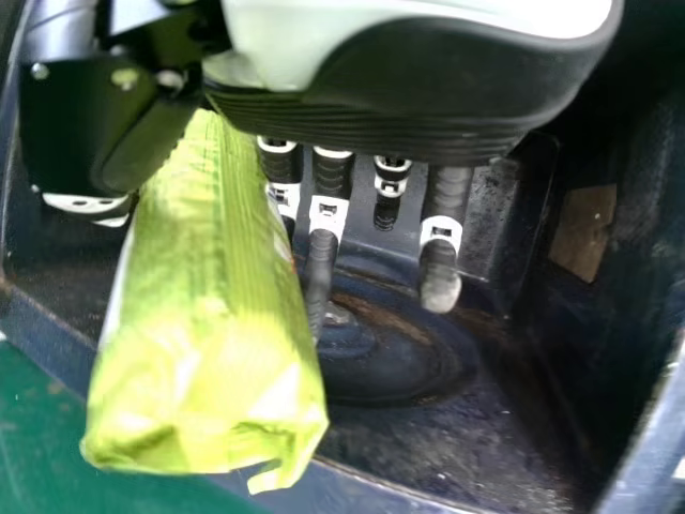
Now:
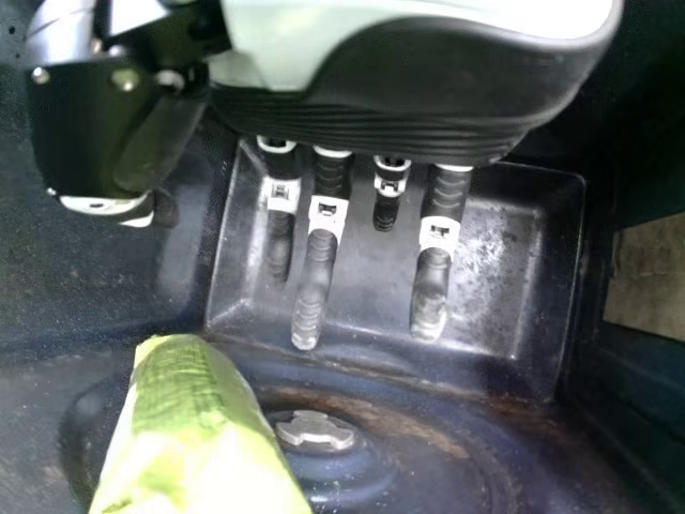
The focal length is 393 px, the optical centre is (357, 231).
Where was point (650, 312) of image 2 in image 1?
[571, 255]
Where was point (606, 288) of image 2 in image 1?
[554, 234]
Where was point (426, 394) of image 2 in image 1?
[409, 299]
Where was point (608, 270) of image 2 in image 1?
[557, 220]
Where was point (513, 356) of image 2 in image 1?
[484, 278]
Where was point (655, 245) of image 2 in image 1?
[584, 207]
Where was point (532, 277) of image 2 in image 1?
[507, 217]
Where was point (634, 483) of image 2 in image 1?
[540, 378]
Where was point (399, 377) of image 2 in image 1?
[391, 285]
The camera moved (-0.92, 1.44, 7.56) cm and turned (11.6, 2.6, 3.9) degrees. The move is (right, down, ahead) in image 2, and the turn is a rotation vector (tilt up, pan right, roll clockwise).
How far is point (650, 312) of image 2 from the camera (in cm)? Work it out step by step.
In image 1: (571, 255)
Lens distortion: too large to triangulate
Estimated depth: about 15.0 cm
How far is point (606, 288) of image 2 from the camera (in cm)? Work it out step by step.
In image 1: (554, 234)
Lens distortion: too large to triangulate
Estimated depth: about 20.7 cm
